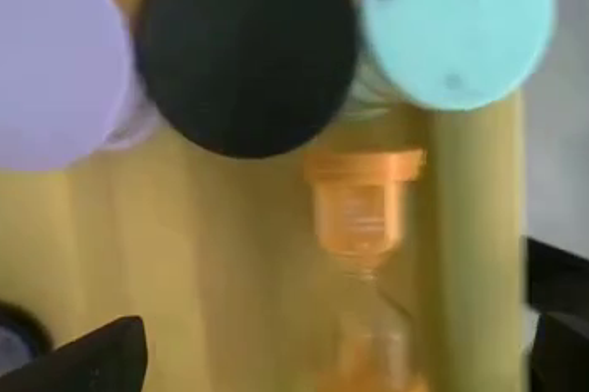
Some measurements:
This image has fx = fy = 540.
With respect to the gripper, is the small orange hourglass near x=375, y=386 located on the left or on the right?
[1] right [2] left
[1]
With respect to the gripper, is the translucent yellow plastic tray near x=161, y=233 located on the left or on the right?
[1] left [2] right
[1]
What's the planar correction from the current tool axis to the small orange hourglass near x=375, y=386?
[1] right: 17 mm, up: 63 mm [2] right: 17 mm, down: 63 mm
[2]
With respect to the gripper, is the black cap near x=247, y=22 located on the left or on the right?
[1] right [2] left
[2]
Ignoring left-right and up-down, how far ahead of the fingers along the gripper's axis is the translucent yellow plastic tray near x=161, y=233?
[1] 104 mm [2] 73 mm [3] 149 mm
[1]
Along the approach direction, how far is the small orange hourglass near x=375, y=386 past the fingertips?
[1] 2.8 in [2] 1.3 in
[1]
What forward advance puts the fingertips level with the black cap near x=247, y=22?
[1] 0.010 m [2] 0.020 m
[2]
